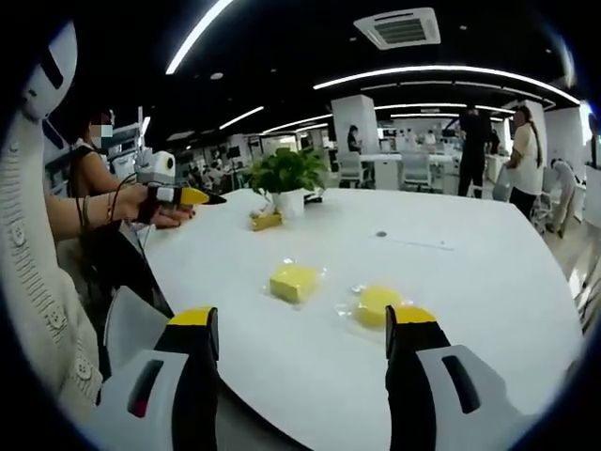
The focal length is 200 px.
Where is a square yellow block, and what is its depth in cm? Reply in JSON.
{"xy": [293, 282], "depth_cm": 41.2}
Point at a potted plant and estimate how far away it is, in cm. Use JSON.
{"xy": [286, 173], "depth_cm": 79.8}
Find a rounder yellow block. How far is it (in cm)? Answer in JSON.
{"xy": [370, 314], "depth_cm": 30.5}
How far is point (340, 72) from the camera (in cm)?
321.5
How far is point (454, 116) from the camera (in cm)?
402.2
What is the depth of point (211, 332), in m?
0.081
